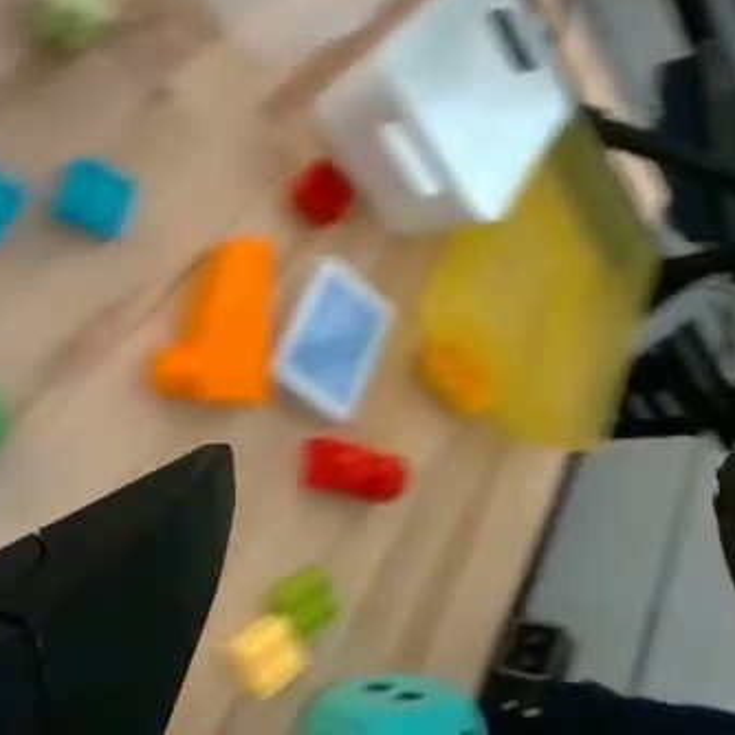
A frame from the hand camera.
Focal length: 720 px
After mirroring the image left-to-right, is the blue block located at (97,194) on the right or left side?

Right.

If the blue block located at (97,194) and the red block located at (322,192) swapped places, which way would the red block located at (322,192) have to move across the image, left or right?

Left.

